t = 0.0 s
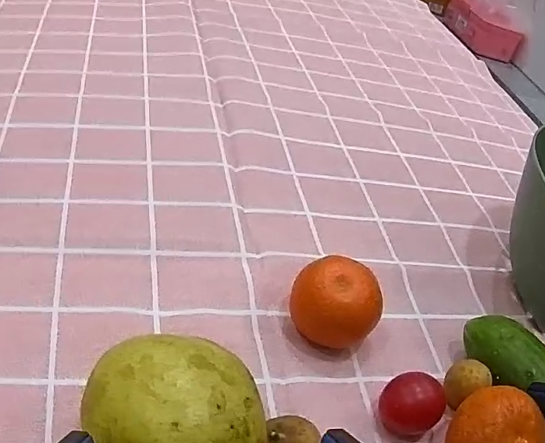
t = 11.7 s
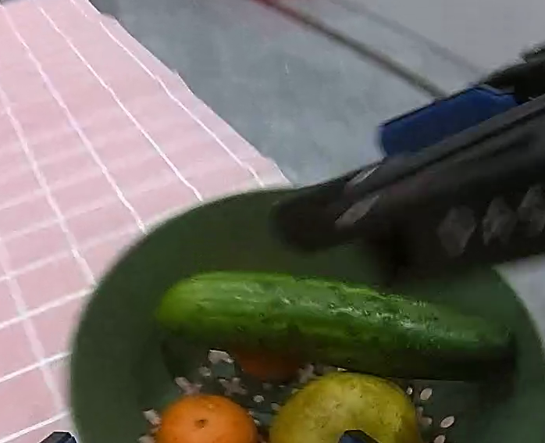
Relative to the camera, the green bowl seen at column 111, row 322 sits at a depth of 235 millimetres.
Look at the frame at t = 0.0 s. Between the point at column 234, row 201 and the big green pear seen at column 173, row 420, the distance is 185 millimetres.
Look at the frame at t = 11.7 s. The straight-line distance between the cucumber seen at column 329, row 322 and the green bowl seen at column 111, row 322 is 91 millimetres.
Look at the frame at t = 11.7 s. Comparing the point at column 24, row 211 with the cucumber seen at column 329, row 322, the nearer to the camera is the cucumber seen at column 329, row 322.
